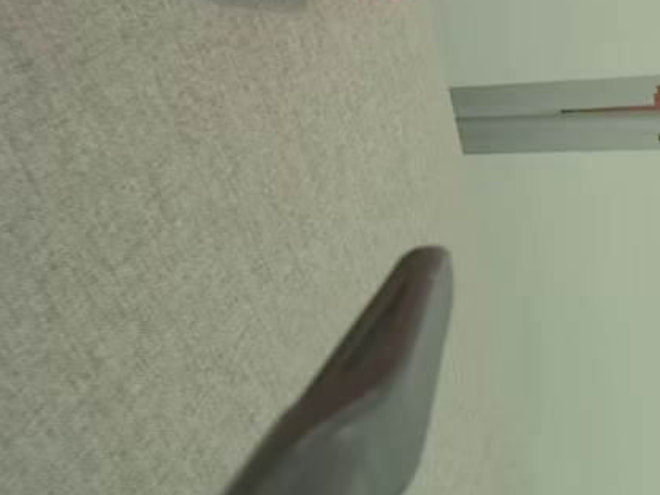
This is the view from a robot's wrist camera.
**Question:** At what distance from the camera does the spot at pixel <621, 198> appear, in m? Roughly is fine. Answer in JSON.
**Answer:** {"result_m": 0.76}

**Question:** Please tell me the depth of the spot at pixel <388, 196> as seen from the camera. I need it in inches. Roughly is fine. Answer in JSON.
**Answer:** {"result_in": 13}

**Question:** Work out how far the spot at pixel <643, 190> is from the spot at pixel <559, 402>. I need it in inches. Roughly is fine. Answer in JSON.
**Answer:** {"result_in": 13}

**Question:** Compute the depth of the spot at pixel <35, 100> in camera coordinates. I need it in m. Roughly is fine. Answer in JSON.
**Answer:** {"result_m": 0.18}

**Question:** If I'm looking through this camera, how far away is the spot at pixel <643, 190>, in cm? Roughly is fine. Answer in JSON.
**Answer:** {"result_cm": 74}

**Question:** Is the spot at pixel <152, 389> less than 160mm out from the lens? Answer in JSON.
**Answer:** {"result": false}

